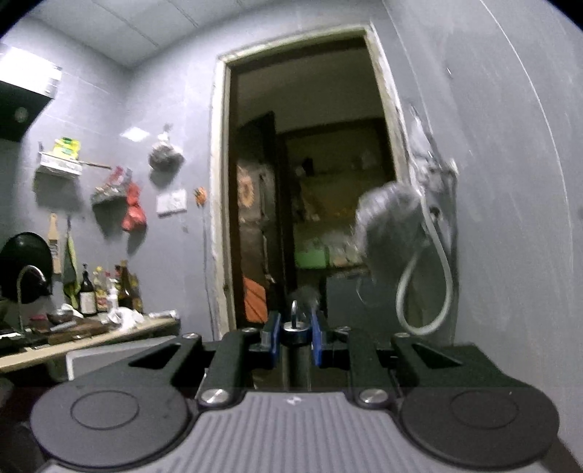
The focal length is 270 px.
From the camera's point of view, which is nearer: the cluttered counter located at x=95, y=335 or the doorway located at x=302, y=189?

From the camera's viewpoint, the closer of the cluttered counter located at x=95, y=335 and the doorway located at x=302, y=189 is the cluttered counter.

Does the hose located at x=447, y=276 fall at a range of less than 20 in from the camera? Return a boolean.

false

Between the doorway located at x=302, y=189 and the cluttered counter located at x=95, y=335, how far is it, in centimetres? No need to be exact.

The Euclidean distance from the cluttered counter located at x=95, y=335 to the doorway located at x=302, y=189 measures 194 cm.

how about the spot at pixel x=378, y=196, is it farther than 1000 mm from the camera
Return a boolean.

false

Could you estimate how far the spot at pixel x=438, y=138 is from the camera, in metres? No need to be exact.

Along the camera's viewing axis, the spot at pixel x=438, y=138 is 0.77 m out.

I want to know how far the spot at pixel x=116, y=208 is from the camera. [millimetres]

From where the picture was taken, the spot at pixel x=116, y=208 is about 1238 mm away.

